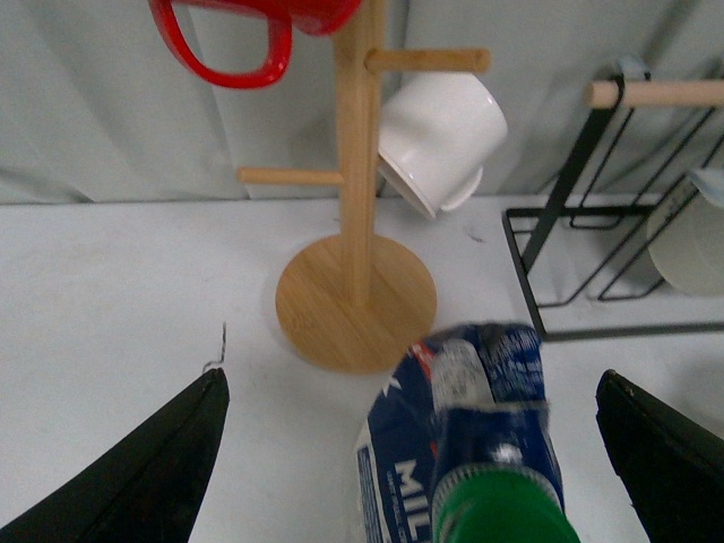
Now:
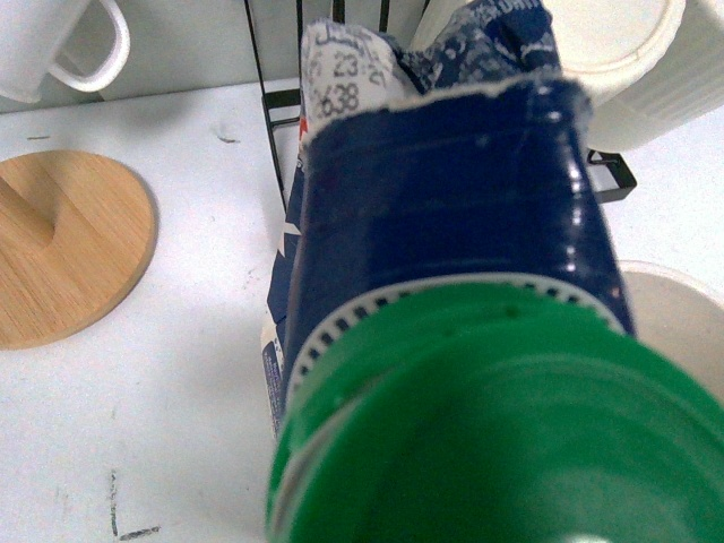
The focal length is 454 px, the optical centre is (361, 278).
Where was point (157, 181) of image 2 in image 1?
[429, 264]
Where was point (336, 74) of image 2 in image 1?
moved
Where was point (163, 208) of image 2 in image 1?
[435, 285]
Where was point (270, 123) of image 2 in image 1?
[512, 231]
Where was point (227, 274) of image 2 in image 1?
hidden
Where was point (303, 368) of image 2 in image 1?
moved
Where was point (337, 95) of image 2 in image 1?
moved
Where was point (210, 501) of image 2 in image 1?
hidden
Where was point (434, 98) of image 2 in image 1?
moved
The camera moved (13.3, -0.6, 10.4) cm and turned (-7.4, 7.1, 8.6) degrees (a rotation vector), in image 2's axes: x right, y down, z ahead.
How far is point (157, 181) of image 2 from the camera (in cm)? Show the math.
Same point in image 1: (429, 264)
Lens distortion: small
With the camera's turn undone = (429, 264) rotated by (7.4, -7.1, -8.6) degrees = (366, 199)
Disparity in x = 366 - 157 = 209 px
Pixels from centre = 366 - 361 = 5 px
Depth = (focal length * move right - pixels from centre * move ahead) / disparity = (454 * 13.3 - 5 * 10.4) / 209 = (6038.2 - 52) / 209 = 5986.2 / 209 = 28.6 cm
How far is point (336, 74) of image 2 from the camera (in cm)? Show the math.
Same point in image 1: it moved, so can't triangulate
Estimated depth: about 6.2 cm
